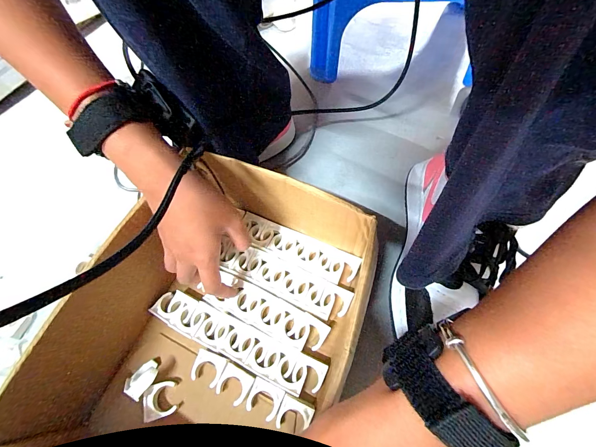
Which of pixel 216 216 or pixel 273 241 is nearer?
pixel 216 216

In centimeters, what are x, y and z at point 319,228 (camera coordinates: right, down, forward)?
(2.5, 0.6, 33.9)

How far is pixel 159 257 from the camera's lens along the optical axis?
0.343 metres

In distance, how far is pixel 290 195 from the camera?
0.310 meters

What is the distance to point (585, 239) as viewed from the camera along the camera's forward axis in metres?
0.115

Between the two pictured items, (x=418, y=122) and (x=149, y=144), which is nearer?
(x=149, y=144)

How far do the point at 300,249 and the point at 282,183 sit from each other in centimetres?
10.3

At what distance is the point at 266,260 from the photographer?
360 mm

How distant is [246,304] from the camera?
338 millimetres

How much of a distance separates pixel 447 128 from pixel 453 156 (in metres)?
0.220

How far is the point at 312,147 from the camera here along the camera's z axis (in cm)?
45.7

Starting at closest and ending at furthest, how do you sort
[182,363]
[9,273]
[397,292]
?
[397,292] → [182,363] → [9,273]

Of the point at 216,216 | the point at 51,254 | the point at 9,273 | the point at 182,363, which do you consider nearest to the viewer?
the point at 216,216

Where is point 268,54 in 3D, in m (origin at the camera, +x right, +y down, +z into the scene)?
(-0.029, -0.166, 0.287)

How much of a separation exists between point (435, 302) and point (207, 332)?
0.789ft

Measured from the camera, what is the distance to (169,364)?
32.6cm

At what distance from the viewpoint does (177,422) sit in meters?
0.304

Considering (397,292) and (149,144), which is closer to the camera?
(149,144)

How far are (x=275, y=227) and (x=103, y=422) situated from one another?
0.275 metres

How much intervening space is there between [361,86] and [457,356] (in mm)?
508

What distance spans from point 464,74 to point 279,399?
56.1 cm

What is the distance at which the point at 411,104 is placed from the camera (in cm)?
48.5

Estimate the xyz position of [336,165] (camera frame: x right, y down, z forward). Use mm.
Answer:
(58, -87, 441)
